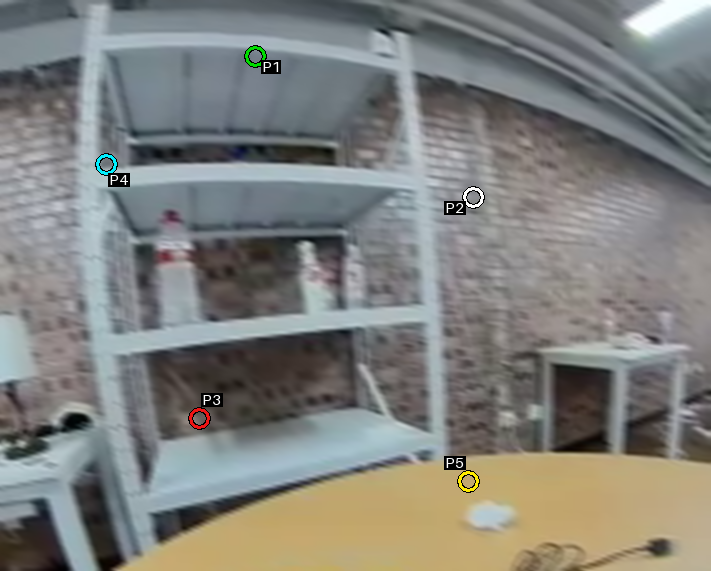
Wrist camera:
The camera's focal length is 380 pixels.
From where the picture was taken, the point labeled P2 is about one hundred ninety-eight centimetres away.
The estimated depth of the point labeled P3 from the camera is one hundred forty-two centimetres.
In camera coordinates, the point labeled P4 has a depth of one hundred forty-three centimetres.
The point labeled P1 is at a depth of one hundred eight centimetres.
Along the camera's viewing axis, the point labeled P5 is forty-six centimetres out.
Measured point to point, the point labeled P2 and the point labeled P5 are one hundred seventy-four centimetres apart.
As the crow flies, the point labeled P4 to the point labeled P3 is one hundred ten centimetres.
